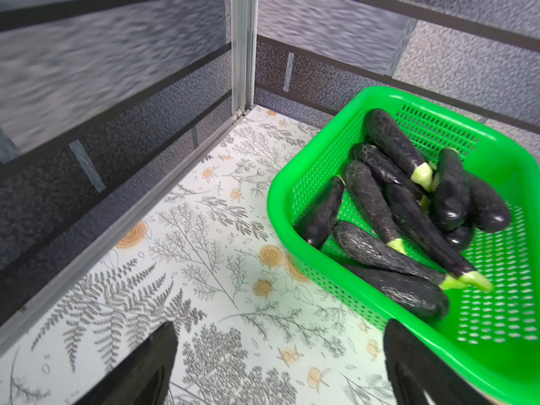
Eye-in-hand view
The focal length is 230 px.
how far away is the spot at pixel (238, 252) from the green basket at (276, 195)
Report lengths in mm.
Answer:
100
what depth is the spot at pixel (61, 366) at
Report lengths in mm.
Answer:
200
Can you tell how far the green basket at (276, 195) is from the camera (mm)?
Answer:
213
Camera-to-spot at pixel (185, 268) range (mm)?
Answer:
261
Identify whichever of the spot at pixel (390, 24) and the spot at pixel (86, 362) lies farther from the camera.
Answer:
spot at pixel (390, 24)
